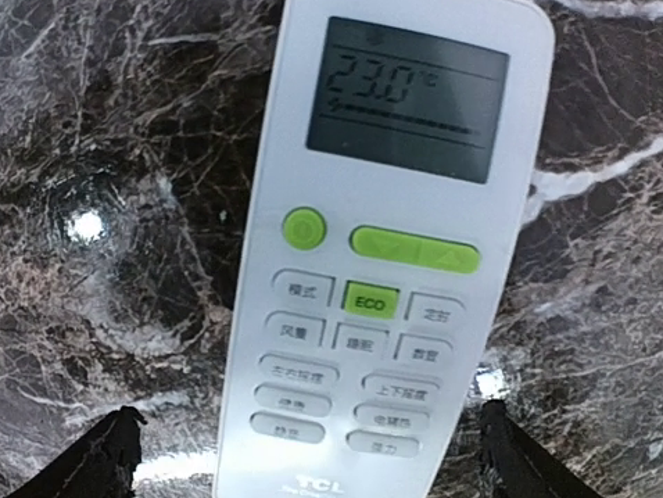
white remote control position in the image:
(x=383, y=242)
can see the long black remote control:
0.
